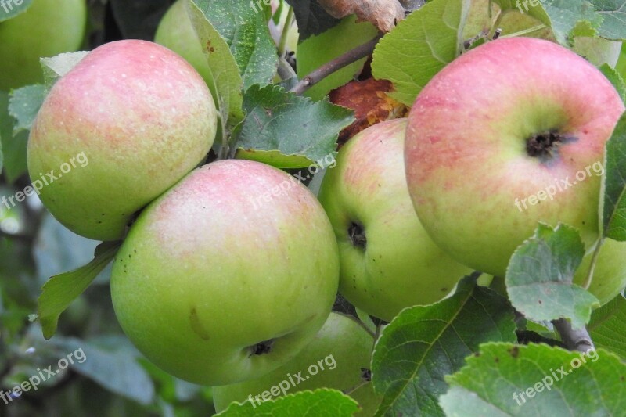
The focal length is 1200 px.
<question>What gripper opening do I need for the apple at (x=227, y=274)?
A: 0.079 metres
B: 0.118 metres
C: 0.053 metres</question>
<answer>A</answer>
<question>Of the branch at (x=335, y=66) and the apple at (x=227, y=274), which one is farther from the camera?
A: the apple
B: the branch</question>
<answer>B</answer>
